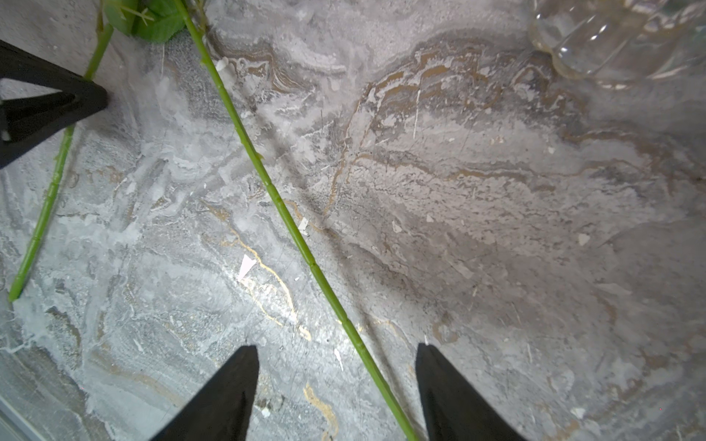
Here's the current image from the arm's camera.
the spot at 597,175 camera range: 12.8 centimeters
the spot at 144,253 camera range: 18.8 centimeters
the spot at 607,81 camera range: 12.6 centimeters
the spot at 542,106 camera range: 13.2 centimeters
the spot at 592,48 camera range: 11.8 centimeters
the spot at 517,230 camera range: 13.6 centimeters
